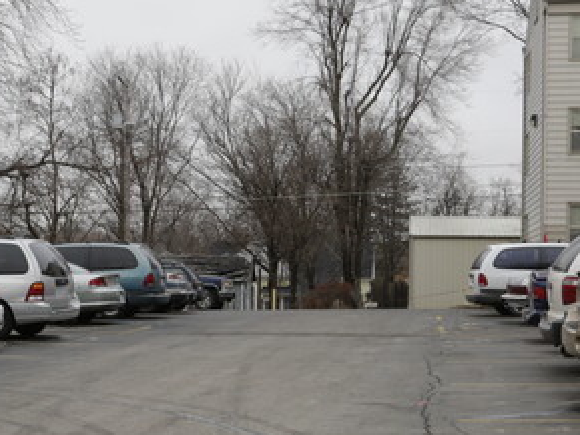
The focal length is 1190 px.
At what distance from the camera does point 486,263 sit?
2829 cm

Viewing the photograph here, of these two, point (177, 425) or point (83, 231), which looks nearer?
point (177, 425)

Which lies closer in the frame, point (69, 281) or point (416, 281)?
point (69, 281)

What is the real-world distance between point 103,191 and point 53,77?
24.1 ft

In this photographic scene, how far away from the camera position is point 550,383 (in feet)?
43.9

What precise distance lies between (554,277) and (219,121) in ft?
176

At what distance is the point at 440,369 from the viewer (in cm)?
1510

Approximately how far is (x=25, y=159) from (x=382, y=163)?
87.4ft

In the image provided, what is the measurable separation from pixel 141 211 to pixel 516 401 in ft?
197

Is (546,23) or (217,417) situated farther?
(546,23)

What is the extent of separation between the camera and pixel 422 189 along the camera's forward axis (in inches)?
2851

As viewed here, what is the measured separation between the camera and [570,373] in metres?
14.5

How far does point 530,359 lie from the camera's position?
16.3 m

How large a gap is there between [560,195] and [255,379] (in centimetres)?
2093

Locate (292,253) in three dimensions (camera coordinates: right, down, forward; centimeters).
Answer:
(9, 195, 6444)

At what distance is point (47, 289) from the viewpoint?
19.8 meters

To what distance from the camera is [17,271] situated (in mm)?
19594

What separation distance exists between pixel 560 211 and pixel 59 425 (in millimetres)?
24801

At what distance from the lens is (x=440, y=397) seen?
1234 cm

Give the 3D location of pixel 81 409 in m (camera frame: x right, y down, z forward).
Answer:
(-1.98, 1.83, 11.11)

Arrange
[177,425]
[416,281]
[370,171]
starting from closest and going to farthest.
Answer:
[177,425] < [416,281] < [370,171]

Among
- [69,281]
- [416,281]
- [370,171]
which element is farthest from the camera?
[370,171]

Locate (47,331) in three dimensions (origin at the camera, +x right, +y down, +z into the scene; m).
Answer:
(-4.56, 2.14, 22.02)
